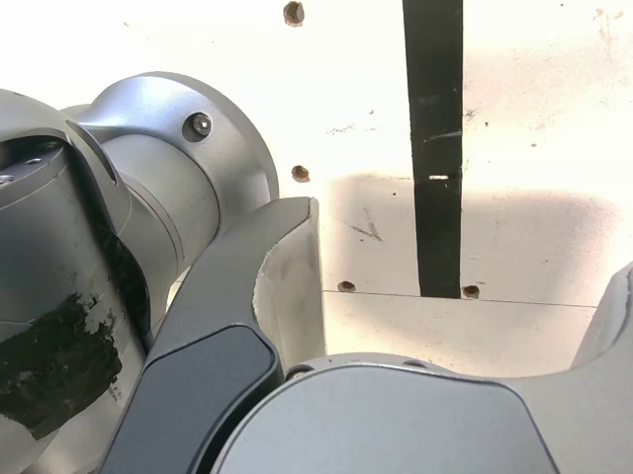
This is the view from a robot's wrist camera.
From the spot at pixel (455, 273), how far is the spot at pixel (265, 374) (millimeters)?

~149 mm

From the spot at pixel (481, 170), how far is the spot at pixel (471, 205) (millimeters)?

~17 mm

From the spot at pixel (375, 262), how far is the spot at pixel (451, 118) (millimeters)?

~81 mm

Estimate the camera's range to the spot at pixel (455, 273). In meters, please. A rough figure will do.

~0.19 m

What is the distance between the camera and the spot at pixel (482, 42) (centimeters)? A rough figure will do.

~14 cm

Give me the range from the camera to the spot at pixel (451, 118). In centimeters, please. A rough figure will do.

~15 cm

